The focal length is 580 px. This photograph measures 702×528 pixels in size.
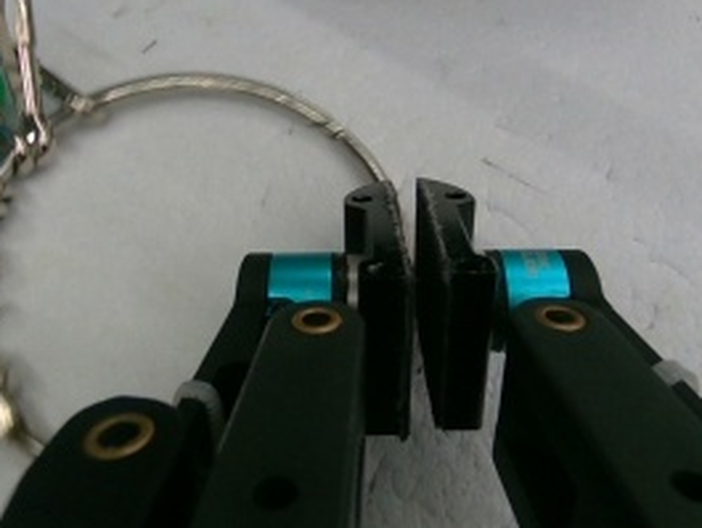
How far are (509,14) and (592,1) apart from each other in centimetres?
2.2

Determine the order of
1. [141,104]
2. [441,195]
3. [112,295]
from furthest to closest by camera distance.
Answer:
[141,104], [112,295], [441,195]

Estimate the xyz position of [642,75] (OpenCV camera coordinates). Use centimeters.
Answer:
(6.9, -4.4, 13.4)

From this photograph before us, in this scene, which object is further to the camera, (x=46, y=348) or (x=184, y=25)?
(x=184, y=25)

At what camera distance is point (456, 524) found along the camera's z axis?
0.09m

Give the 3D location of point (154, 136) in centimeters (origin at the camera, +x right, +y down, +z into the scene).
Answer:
(-4.3, -2.8, 12.6)

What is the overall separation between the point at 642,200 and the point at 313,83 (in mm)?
76

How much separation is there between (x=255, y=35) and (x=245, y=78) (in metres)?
0.01

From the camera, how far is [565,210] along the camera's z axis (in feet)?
0.39

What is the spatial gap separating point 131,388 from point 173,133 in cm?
5.6

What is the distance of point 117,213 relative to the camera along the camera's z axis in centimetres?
11.7

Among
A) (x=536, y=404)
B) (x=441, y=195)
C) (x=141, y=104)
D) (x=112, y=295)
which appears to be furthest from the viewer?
(x=141, y=104)

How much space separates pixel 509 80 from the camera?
13.3 cm

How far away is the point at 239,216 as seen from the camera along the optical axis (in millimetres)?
117

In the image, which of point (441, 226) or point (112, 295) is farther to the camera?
point (112, 295)

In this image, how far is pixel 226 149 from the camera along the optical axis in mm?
124

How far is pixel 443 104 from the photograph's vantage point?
0.13m

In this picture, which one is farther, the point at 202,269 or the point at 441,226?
the point at 202,269

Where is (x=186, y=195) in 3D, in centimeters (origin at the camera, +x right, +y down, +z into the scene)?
(-3.4, -1.4, 12.0)

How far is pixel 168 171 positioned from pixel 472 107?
0.07 m

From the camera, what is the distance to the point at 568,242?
0.12 meters

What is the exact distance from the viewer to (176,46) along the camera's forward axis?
0.452 feet
